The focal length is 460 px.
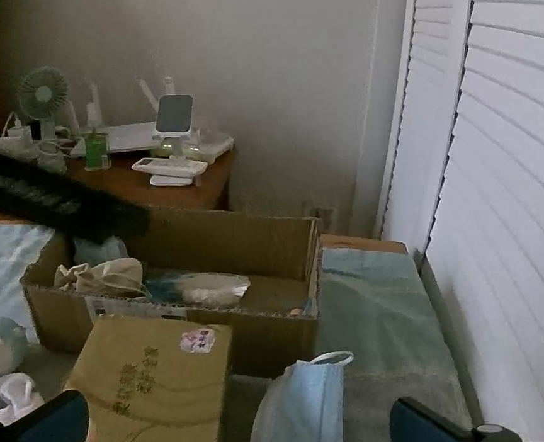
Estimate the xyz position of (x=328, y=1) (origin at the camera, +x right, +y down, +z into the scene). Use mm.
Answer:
(120, -451, 884)

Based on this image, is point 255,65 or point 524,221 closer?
point 524,221

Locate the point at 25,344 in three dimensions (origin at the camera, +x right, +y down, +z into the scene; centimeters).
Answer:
(-18.9, 9.0, 31.7)

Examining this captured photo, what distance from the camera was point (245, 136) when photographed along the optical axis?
102.0 cm

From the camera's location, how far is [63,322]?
32.1 cm

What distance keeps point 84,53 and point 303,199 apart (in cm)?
60.1

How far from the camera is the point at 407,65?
2.810ft

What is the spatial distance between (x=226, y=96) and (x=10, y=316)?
28.18 inches

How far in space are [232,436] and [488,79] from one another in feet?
1.195

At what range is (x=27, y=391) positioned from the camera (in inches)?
10.48

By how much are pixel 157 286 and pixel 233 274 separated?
0.243 ft

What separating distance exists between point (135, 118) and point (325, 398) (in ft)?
2.893

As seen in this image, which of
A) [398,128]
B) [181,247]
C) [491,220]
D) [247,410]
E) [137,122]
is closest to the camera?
[247,410]

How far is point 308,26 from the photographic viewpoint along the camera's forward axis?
2.985 feet

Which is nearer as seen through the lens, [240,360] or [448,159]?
[240,360]

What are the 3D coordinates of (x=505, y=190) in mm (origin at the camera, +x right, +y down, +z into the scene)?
(183, -29, 337)

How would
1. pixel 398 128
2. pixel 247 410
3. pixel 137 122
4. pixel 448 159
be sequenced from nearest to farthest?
pixel 247 410 → pixel 448 159 → pixel 398 128 → pixel 137 122

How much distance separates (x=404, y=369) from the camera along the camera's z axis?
0.340 meters

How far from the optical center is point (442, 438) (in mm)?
95

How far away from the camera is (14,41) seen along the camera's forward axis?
3.032ft

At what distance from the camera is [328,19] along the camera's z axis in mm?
900

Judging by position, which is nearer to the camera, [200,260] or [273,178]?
[200,260]

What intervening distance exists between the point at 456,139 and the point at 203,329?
33.3 centimetres
